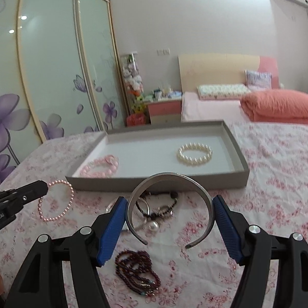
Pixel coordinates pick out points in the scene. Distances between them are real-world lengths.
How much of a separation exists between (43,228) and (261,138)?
0.507m

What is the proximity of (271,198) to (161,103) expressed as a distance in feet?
6.354

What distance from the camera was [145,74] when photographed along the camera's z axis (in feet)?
7.004

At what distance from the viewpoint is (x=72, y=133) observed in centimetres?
131.1

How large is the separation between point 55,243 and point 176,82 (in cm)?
234.5

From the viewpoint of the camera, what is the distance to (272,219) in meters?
0.154

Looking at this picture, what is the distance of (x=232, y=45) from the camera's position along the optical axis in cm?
163.4

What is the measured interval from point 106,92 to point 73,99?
62.6cm

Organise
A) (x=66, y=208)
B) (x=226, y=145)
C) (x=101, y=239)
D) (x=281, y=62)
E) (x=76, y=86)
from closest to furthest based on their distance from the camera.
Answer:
(x=101, y=239)
(x=66, y=208)
(x=226, y=145)
(x=76, y=86)
(x=281, y=62)

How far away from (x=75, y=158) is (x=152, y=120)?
1801 millimetres

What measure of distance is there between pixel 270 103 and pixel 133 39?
2.000m

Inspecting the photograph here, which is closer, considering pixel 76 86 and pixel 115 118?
pixel 76 86

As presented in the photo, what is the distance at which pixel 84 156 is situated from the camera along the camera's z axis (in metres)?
0.345

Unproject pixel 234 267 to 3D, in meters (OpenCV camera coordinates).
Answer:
(0.083, 0.122, 0.123)

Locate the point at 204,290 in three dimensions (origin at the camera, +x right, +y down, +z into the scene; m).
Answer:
(0.047, 0.139, 0.109)

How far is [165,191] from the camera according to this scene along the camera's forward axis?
24.3cm

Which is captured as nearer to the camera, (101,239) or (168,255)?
(101,239)

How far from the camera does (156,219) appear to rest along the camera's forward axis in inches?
8.05

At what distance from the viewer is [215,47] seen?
1.710 m

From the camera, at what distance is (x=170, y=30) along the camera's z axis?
171.7cm

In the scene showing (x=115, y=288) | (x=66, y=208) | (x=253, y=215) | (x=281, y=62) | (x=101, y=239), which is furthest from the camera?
(x=281, y=62)

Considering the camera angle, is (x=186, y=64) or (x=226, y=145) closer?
(x=226, y=145)

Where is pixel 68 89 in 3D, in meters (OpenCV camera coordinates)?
(-0.796, -0.587, 1.223)
